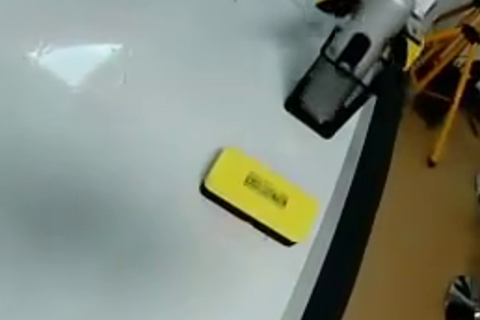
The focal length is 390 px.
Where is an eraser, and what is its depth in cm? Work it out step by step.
Pixel: (263, 194)
Opposite edges: (208, 164), (313, 228)
Span in pixels = √((313 - 208)² + (228 - 164)²) = 123 px
Actual span ≈ 11.7 cm
Depth = focal length × actual span / span in pixels = 390 × 11.7 / 123 = 37.1 cm
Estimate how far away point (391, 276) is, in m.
1.382
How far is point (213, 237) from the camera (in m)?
0.354
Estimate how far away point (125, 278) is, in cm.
30.7
